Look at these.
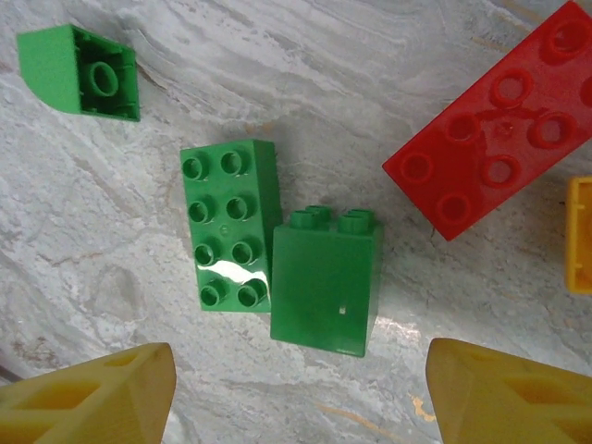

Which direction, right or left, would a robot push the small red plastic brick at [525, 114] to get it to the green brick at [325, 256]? left
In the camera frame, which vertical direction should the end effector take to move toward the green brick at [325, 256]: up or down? up
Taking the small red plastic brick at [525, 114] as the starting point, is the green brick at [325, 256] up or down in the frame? down
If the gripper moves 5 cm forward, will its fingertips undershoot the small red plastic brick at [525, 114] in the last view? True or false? false
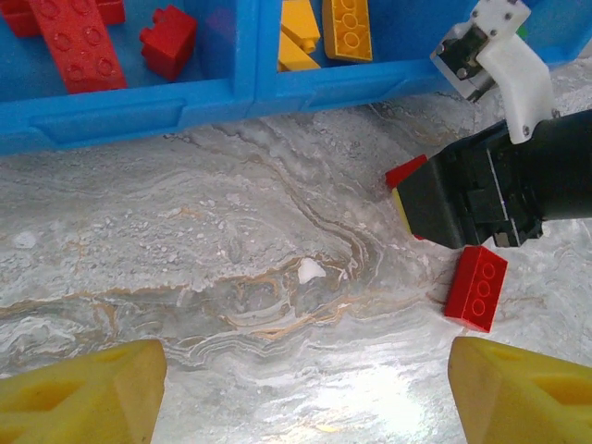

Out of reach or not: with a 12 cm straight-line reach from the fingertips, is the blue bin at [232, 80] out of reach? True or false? true
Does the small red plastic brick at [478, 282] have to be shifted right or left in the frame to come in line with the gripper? left
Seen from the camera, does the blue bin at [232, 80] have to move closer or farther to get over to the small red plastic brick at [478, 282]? farther
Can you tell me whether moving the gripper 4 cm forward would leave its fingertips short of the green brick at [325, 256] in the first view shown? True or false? false
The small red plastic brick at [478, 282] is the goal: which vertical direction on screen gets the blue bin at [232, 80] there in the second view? down
